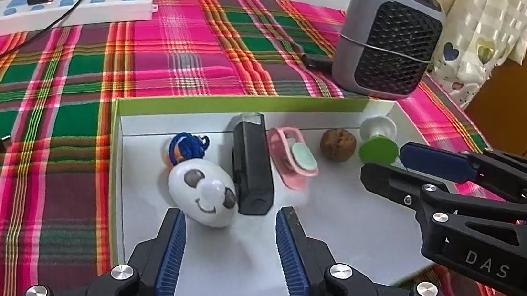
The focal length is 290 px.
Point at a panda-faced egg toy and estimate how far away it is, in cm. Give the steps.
Pixel: (202, 188)
Opposite edges: (168, 176), (236, 206)
Apparent size = √((236 − 168)² + (206 − 176)²) = 74 px
Physical size ≈ 4.2 cm
Distance from the camera = focal length × physical size / apparent size = 290 × 4.2 / 74 = 16.5 cm
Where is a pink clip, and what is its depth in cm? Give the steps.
Pixel: (295, 177)
Opposite edges: (278, 128), (305, 187)
Apparent size = √((305 − 278)² + (187 − 128)²) = 65 px
Physical size ≈ 4.6 cm
Distance from the camera = focal length × physical size / apparent size = 290 × 4.6 / 65 = 20.5 cm
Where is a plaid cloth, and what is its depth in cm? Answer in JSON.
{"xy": [21, 220], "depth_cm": 14.2}
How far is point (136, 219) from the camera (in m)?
0.159
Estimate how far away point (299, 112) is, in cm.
22.2
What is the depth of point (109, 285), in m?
0.070
